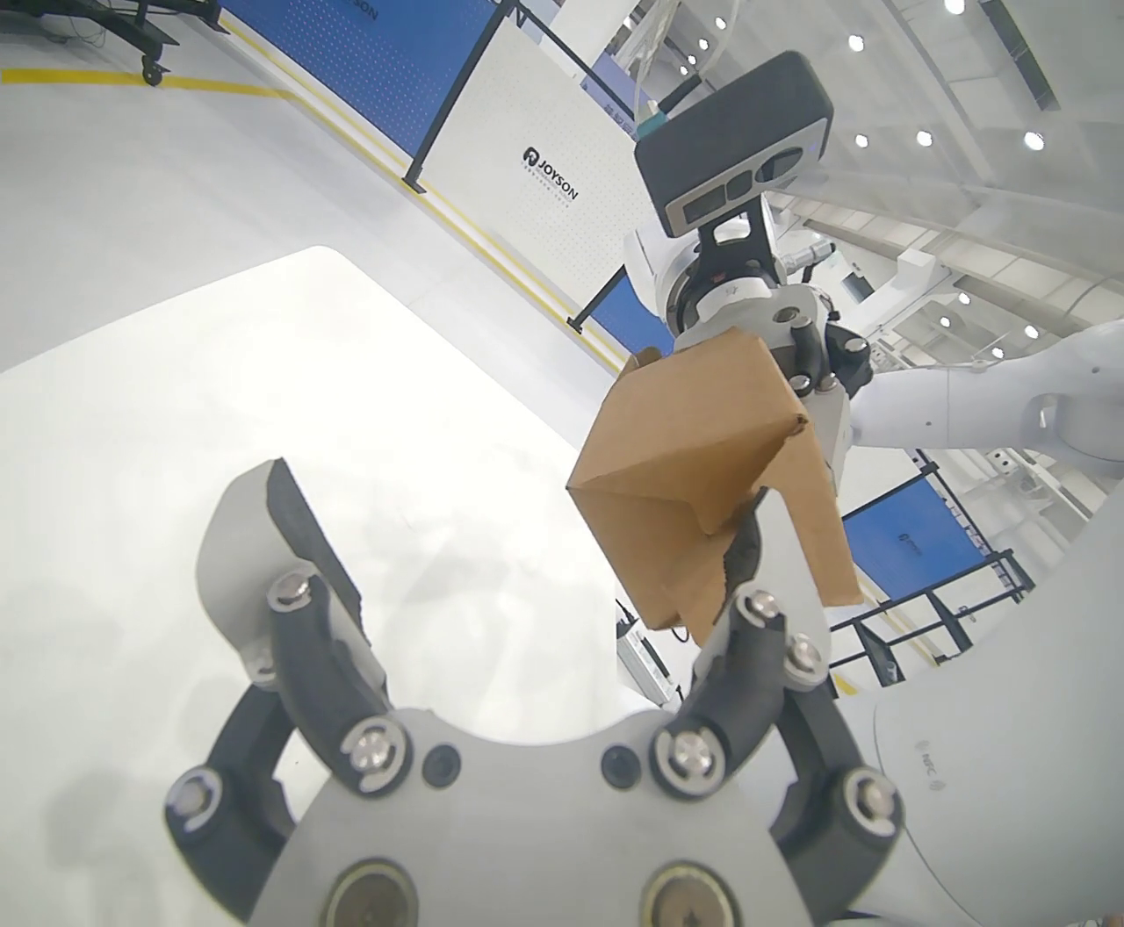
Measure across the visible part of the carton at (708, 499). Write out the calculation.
True size: about 8.1 cm
Edges: (598, 543), (822, 456)
Apparent size = sqrt((822 - 598)^2 + (543 - 456)^2) = 240 px
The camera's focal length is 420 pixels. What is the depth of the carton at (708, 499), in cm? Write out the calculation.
Depth = focal length * true size / apparent size = 420 * 8.1 / 240 = 14.2 cm
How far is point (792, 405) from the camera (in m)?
0.122
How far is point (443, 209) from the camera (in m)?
2.754
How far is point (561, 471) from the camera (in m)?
0.667
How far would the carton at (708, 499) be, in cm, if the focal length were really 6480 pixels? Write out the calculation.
Depth = focal length * true size / apparent size = 6480 * 8.1 / 240 = 218.7 cm
